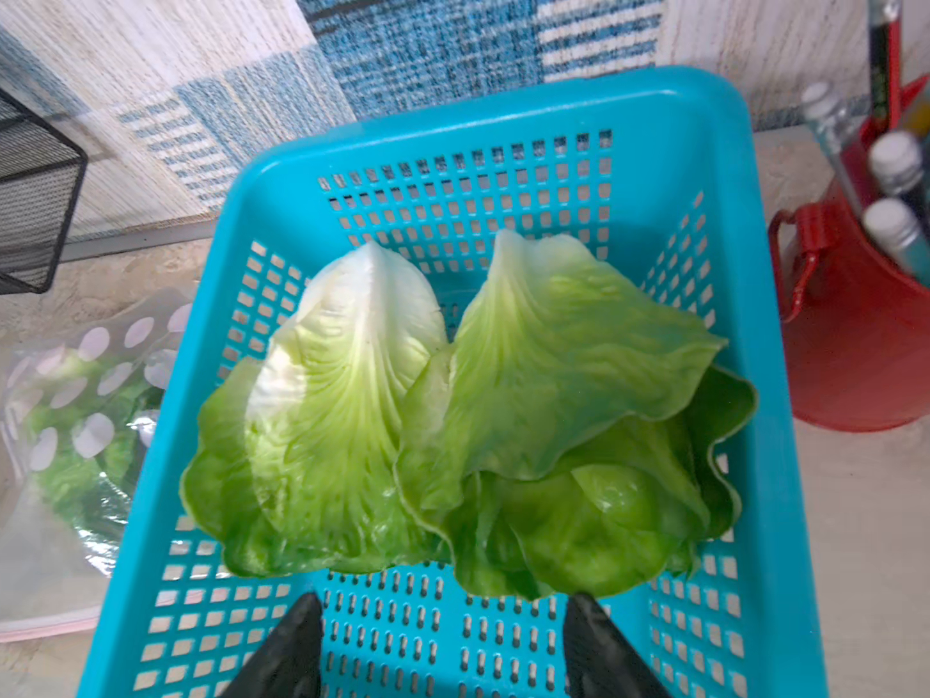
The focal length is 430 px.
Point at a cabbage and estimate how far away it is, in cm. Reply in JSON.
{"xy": [287, 489], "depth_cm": 19.6}
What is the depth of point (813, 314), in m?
0.172
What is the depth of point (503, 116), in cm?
21.2
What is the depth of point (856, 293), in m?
0.149
